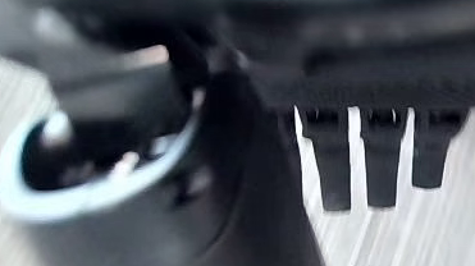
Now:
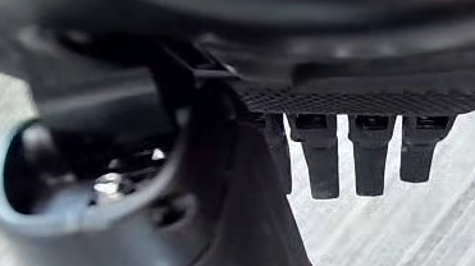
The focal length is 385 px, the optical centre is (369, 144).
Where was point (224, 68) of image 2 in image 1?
on the gripper
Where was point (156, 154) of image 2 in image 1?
moved
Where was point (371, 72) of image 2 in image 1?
on the gripper
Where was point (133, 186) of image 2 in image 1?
on the gripper
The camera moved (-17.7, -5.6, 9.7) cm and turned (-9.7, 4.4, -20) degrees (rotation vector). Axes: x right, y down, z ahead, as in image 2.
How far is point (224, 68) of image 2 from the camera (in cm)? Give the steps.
Same point in image 1: it moves with the camera, so can't triangulate
Depth ≈ 6.2 cm
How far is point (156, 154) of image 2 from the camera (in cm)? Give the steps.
Same point in image 1: it moved, so can't triangulate
Depth ≈ 5.8 cm
